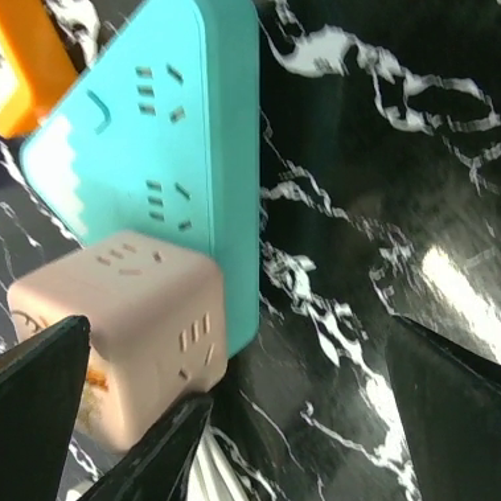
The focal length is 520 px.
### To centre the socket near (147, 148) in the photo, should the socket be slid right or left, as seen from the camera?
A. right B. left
A

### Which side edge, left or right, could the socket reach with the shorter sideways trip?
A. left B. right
A

